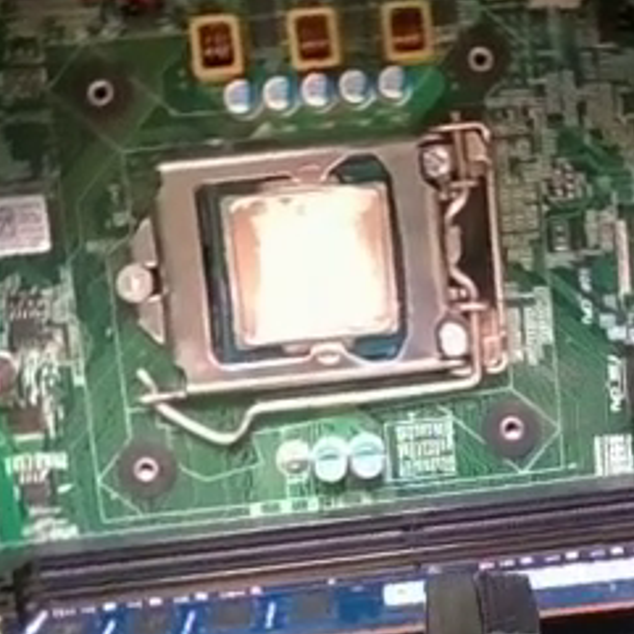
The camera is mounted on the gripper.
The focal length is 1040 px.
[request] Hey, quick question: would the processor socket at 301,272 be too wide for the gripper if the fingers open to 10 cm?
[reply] No.
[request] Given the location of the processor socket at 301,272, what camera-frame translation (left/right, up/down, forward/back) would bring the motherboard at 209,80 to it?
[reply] Right 1.8 cm, then down 3.7 cm, then forward 0.4 cm.
